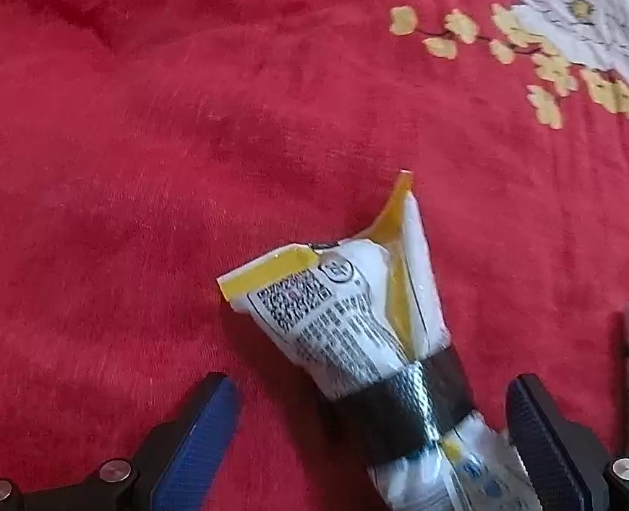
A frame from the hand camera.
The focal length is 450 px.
The plush red floral bedspread @ (x=168, y=56) is farther from the camera than the crinkly white-and-yellow plastic packet @ (x=342, y=316) by 2 inches.
The range from the camera to the point at (x=461, y=111) is 6 inches.
From where the picture was taken, the point at (x=444, y=202) is about 6 inches away.
The camera is separated from the point at (x=475, y=183) by 6 inches.
